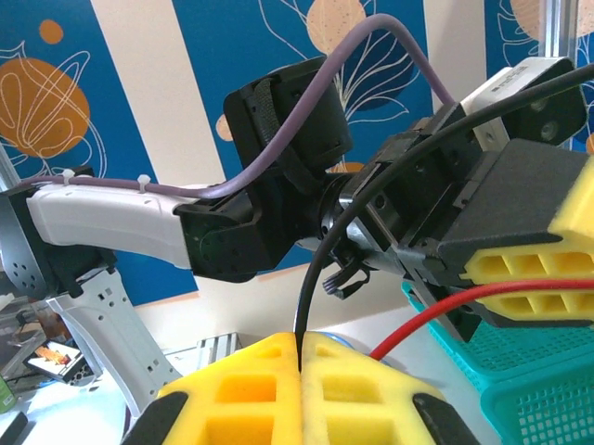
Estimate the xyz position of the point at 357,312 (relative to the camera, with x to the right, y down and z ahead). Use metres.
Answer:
(0.140, 0.203, 0.818)

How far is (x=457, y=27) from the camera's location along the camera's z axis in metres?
0.64

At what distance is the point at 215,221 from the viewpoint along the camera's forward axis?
0.25 m

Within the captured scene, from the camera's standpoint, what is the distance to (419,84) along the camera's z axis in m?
0.67

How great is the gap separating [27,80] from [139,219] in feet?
1.67

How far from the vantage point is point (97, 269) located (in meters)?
0.40

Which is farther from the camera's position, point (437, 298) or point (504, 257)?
point (437, 298)

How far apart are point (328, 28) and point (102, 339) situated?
0.58m

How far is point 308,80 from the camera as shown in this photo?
0.653 ft

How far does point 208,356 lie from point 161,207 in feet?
1.85

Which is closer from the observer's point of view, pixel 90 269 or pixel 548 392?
pixel 90 269

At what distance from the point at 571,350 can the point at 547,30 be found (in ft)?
1.81

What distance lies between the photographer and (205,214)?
0.829ft

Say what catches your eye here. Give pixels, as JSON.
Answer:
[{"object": "black cable", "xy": [318, 264]}]

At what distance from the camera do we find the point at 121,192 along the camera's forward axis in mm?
318

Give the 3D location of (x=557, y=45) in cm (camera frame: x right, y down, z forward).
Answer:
(46.5, -31.4, 64.1)

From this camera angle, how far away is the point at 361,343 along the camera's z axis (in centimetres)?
69.6

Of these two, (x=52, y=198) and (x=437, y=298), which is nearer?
(x=437, y=298)
